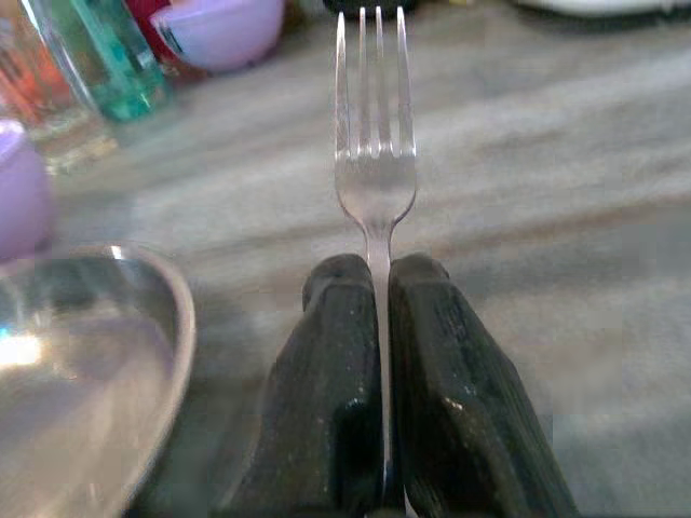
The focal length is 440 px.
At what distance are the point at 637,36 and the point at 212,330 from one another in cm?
31.8

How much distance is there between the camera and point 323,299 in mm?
74

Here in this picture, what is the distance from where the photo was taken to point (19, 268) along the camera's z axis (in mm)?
179

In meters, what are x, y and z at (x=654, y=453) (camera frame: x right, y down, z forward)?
(0.069, 0.045, 0.098)

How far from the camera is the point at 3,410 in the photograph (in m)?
0.153

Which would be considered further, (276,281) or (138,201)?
(138,201)

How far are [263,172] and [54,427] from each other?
0.164 metres

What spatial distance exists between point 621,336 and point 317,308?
0.318 feet

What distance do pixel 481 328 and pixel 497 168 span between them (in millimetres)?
150

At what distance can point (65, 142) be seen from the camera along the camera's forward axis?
344 millimetres

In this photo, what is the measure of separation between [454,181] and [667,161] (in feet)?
0.278

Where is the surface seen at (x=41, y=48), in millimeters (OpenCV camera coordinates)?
(-218, -146, 311)

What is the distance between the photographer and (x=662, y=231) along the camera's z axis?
14.9cm

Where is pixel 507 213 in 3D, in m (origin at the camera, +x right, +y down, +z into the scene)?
(0.065, -0.016, 0.176)

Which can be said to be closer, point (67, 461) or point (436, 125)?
point (67, 461)

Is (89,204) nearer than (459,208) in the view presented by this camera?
No

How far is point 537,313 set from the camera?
0.443 feet

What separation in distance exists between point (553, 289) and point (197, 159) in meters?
0.247

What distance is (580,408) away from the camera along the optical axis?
0.360ft

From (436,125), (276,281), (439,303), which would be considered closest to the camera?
(439,303)

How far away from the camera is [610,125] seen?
208mm

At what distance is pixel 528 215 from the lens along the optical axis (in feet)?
0.565

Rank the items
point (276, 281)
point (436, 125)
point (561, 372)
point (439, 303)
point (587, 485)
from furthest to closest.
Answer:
1. point (436, 125)
2. point (276, 281)
3. point (561, 372)
4. point (587, 485)
5. point (439, 303)
